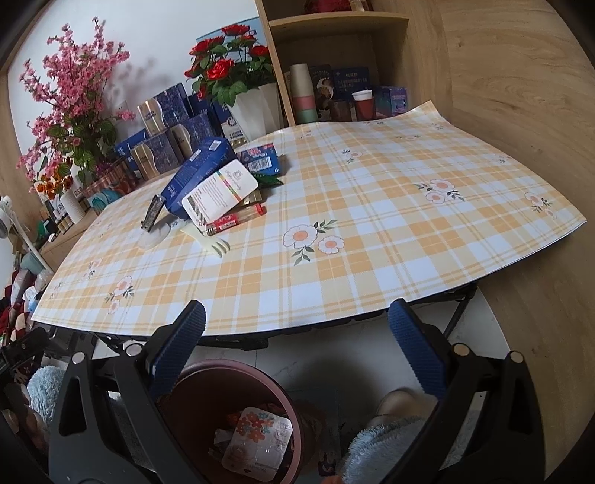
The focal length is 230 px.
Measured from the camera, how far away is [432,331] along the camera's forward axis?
7.4 cm

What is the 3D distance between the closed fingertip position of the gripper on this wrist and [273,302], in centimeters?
6.9

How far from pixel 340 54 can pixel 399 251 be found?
905 millimetres

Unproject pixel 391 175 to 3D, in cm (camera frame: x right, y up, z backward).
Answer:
(13.8, 9.3, -31.2)

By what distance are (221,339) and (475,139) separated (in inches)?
24.61

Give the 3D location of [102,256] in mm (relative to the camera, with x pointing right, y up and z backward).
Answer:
(-405, -36, -346)

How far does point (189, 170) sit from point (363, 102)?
1.774ft

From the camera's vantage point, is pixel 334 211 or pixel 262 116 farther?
pixel 262 116

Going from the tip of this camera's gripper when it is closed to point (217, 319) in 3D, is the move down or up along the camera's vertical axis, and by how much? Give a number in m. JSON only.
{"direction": "down", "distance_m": 0.036}

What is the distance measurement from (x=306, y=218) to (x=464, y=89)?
65.4cm

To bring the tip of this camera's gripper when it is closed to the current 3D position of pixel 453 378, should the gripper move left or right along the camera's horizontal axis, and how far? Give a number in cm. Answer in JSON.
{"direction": "right", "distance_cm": 4.6}

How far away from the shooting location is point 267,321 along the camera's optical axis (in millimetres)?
178

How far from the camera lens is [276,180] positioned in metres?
0.35

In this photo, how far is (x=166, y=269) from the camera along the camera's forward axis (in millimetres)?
261

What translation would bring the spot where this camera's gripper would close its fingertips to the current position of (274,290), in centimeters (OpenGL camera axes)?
(-2.2, -1.0, -7.3)

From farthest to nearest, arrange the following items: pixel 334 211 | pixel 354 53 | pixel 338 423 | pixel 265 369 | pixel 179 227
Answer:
pixel 354 53 > pixel 265 369 > pixel 338 423 > pixel 179 227 > pixel 334 211

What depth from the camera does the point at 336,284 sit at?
0.19 meters

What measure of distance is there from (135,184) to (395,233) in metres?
1.05

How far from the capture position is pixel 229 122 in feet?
2.66

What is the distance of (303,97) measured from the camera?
0.58 metres

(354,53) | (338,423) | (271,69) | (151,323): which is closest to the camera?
(151,323)

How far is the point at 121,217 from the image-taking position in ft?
1.59

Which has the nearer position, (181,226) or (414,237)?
(414,237)

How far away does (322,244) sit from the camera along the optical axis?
0.23 meters

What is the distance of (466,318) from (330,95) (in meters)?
0.88

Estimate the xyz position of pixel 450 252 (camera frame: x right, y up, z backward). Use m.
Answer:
(0.146, -0.013, -0.184)

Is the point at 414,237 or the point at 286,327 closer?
the point at 286,327
